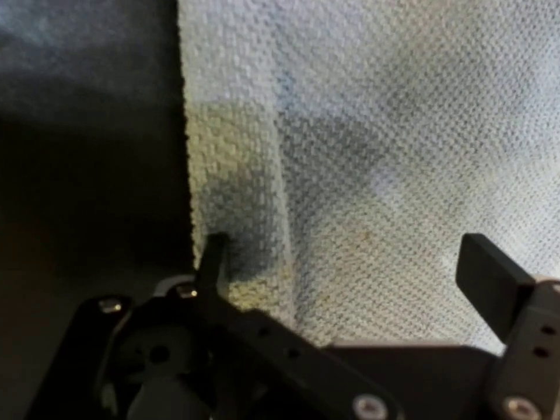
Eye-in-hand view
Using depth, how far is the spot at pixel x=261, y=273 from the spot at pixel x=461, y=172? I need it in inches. 4.7
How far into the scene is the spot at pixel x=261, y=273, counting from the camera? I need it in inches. 6.4
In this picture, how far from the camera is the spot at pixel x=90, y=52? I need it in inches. 4.7
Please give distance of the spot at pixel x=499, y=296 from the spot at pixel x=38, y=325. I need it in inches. 5.7
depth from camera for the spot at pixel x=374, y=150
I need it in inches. 7.2
